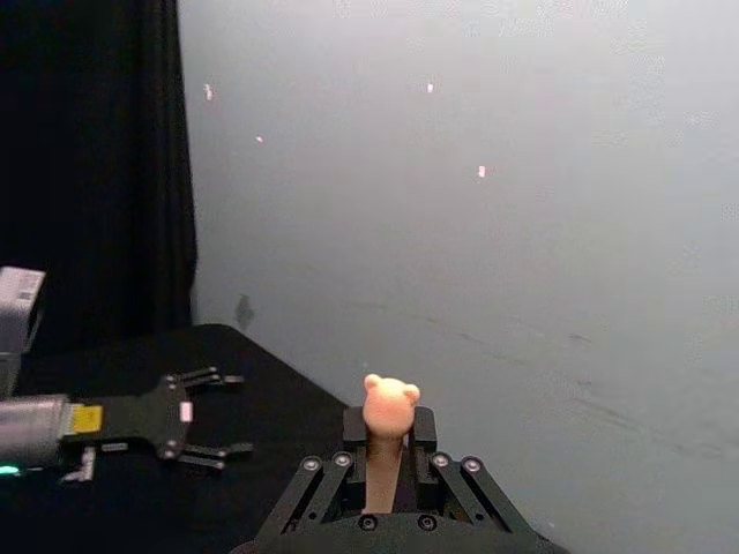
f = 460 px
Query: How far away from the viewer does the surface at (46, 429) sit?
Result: 35.2cm
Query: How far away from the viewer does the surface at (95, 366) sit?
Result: 74.5cm
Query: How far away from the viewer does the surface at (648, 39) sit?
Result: 35.0cm
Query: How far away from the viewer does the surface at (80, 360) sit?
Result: 76.2cm
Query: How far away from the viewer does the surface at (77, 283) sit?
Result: 90.5cm
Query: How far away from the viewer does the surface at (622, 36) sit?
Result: 36.2cm
